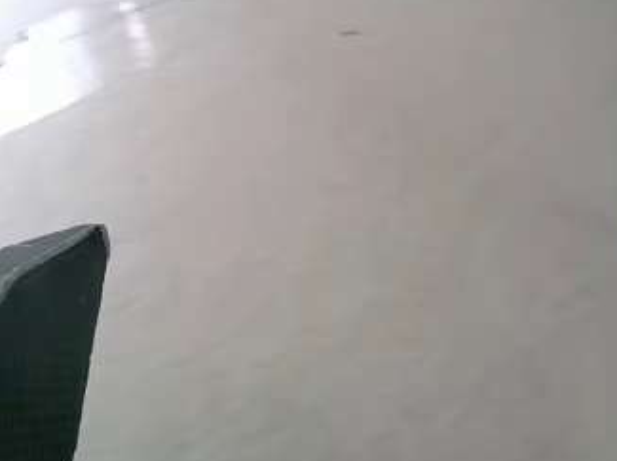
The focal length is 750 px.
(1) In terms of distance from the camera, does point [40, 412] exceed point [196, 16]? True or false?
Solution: False.
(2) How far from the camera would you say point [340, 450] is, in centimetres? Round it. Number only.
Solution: 16
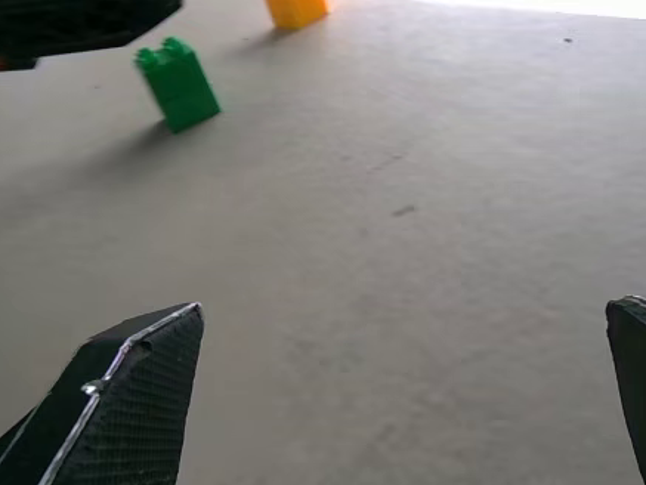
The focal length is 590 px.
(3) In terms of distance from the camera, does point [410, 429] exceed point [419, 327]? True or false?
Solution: False.
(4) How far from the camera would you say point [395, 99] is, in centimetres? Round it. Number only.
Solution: 29
